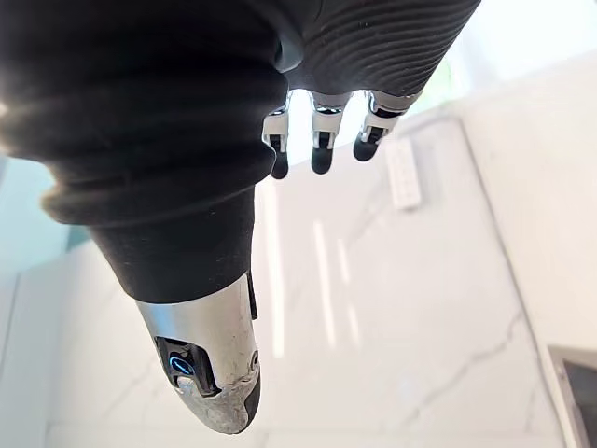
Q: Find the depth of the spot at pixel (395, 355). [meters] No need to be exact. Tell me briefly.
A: Depth: 0.55 m.
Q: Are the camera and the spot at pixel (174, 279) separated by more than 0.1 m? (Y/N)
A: N
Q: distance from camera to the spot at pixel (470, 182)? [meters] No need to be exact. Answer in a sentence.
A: The camera is 0.57 m from the spot at pixel (470, 182).
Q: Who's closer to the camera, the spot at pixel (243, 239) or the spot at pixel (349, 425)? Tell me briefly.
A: Going with the spot at pixel (243, 239).
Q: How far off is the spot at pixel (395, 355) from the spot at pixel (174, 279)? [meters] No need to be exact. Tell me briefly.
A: Around 0.58 m, point to point.
